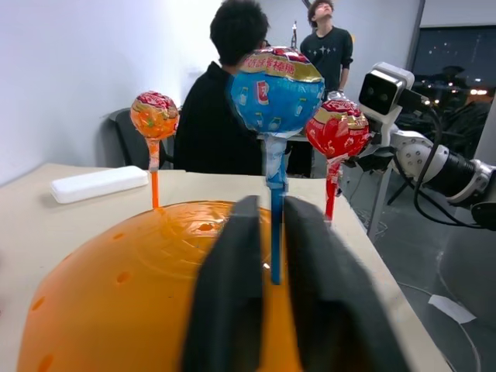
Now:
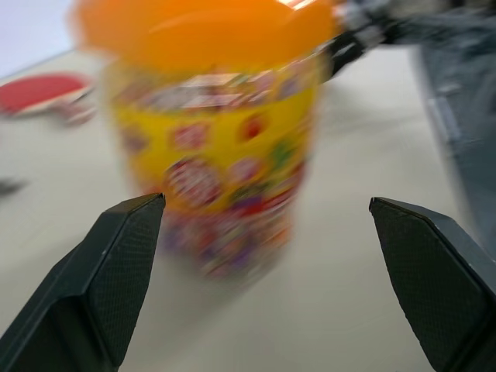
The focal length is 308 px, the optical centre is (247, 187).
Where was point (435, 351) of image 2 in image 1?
on the gripper
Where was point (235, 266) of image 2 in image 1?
out of view
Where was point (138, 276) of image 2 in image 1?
on the gripper
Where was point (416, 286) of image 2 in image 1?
on the gripper
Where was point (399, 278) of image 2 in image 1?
on the gripper
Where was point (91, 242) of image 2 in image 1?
on the gripper
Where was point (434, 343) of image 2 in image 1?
on the gripper
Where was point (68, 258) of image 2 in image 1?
on the gripper
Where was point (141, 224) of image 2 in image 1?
on the gripper
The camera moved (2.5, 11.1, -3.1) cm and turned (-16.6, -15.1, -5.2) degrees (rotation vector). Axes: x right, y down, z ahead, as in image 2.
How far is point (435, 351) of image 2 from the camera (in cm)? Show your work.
Match in image 1: it moves with the camera, so can't triangulate
Depth by eye ≈ 6.8 cm
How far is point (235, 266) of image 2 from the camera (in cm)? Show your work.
Match in image 1: out of view, so can't triangulate
Depth by eye ≈ 22.4 cm
